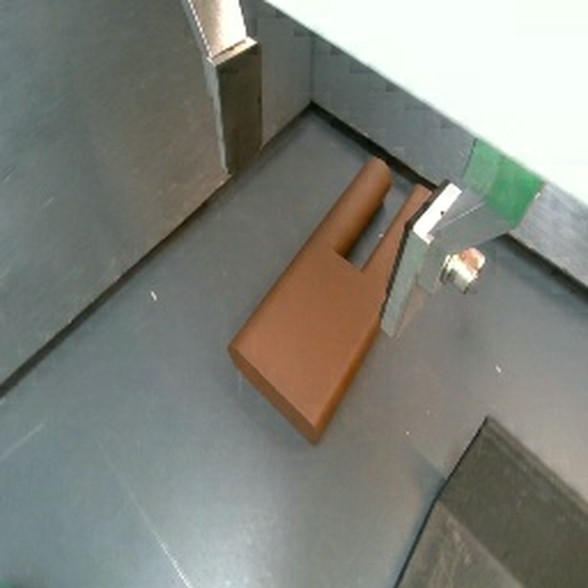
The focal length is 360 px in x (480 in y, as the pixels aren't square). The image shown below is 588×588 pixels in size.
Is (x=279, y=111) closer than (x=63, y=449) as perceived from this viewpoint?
No

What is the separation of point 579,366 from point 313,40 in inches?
10.58

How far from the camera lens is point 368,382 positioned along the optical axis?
21.1cm

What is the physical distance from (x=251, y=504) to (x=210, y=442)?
3.4cm

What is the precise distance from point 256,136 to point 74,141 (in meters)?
0.126

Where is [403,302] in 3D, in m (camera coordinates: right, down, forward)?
(0.040, 0.001, 0.124)

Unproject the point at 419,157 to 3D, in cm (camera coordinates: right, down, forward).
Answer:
(10.1, -8.0, 27.3)

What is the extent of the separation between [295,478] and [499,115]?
161 mm

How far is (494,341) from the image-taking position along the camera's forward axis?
223 mm

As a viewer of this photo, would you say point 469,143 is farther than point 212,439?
Yes

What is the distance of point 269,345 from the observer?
0.195 metres

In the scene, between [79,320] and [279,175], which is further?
[279,175]

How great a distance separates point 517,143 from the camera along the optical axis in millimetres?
62

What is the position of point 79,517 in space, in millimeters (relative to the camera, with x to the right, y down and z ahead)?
(-105, 84, 180)

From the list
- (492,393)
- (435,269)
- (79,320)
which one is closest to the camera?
(435,269)

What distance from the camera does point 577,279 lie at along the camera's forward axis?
0.751ft

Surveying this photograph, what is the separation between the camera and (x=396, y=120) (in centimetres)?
28.0

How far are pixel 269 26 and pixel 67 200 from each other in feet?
0.596

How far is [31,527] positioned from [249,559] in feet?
0.362

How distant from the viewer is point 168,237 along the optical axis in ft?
0.848

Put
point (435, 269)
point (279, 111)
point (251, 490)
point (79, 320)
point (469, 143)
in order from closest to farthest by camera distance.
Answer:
point (435, 269), point (251, 490), point (79, 320), point (469, 143), point (279, 111)

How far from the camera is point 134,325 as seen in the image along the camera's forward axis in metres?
0.228

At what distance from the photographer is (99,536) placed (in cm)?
17.6
